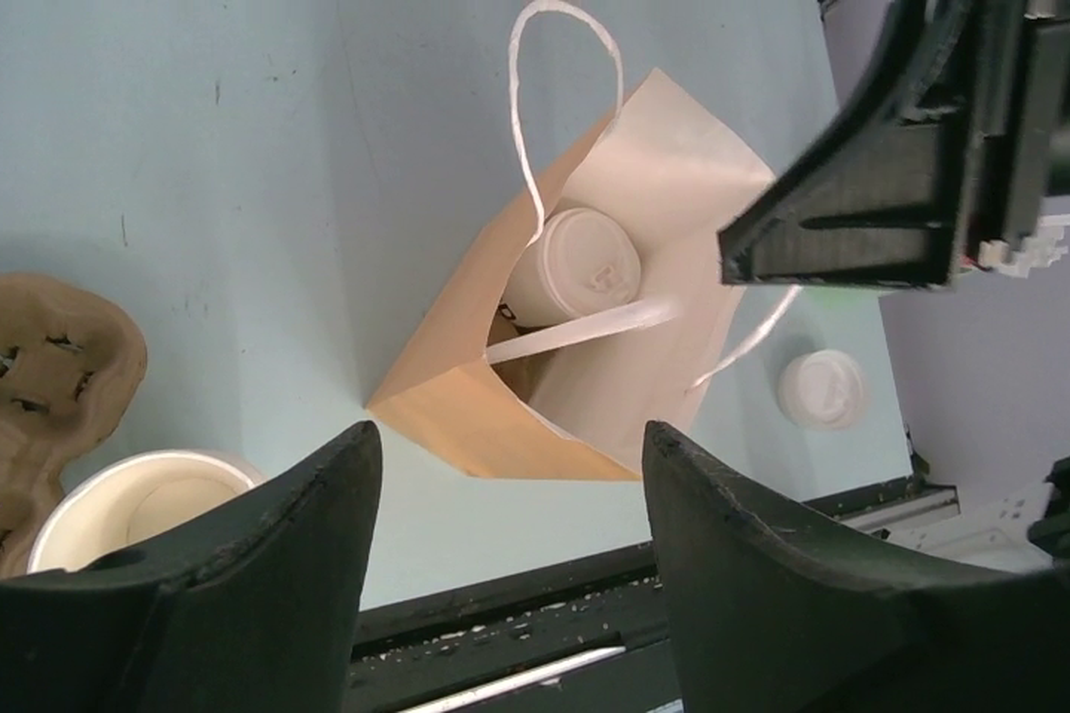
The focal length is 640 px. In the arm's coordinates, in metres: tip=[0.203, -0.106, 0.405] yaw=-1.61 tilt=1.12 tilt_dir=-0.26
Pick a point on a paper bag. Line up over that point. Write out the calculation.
Paper bag: at (665, 171)
Where the gripper would land: (304, 469)
Offset right in the picture: about 0.197 m
Offset up in the picture: about 0.196 m
Picture right, in the arm's axes = (cos(yaw), sin(yaw)) = (cos(-1.61), sin(-1.61)) = (-0.039, -0.999)
Picture up, in the arm's axes = (-sin(yaw), cos(yaw)) = (0.999, -0.039)
Move = offset right * picture right + offset up * picture up = 0.197 * (-0.039, -0.999) + 0.196 * (0.999, -0.039) = (0.188, -0.204) m
New position = tip + move = (0.203, -0.106) + (0.188, -0.204) = (0.391, -0.310) m
Length of the move = sqrt(0.188^2 + (-0.204)^2) = 0.277 m
Lined up before moving (within 0.02 m)? 0.277 >= 0.02, so no
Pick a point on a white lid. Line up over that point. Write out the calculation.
White lid: at (590, 263)
Where the gripper would land: (304, 469)
Offset right in the picture: about 0.182 m
Offset up in the picture: about 0.152 m
Picture right, in the arm's axes = (cos(yaw), sin(yaw)) = (cos(-1.61), sin(-1.61)) = (-0.039, -0.999)
Picture up, in the arm's axes = (-sin(yaw), cos(yaw)) = (0.999, -0.039)
Move = offset right * picture right + offset up * picture up = 0.182 * (-0.039, -0.999) + 0.152 * (0.999, -0.039) = (0.145, -0.188) m
New position = tip + move = (0.203, -0.106) + (0.145, -0.188) = (0.348, -0.294) m
Length of the move = sqrt(0.145^2 + (-0.188)^2) = 0.237 m
Lined up before moving (within 0.02 m)? 0.237 >= 0.02, so no
